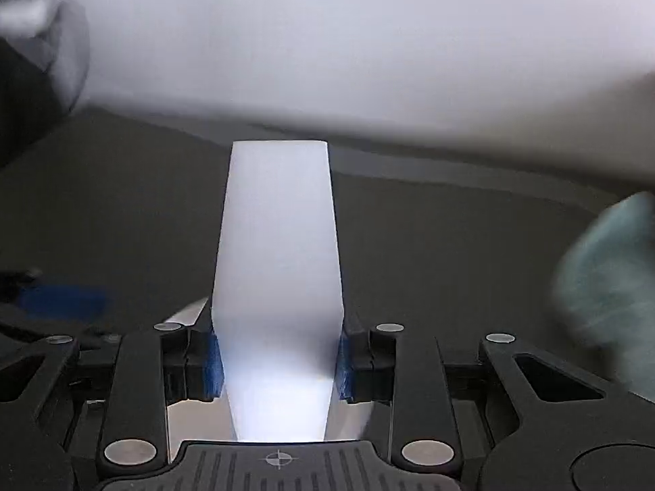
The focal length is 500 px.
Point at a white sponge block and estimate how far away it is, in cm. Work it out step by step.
Location: (279, 310)
Endpoints: (213, 292), (341, 292)
Apparent size = 341 - 213 = 128 px
Real size: about 2.8 cm
Distance from the camera = focal length * real size / apparent size = 500 * 2.8 / 128 = 10.9 cm
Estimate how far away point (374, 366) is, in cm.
9.7
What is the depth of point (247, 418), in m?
0.129
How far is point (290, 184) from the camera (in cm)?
13.1
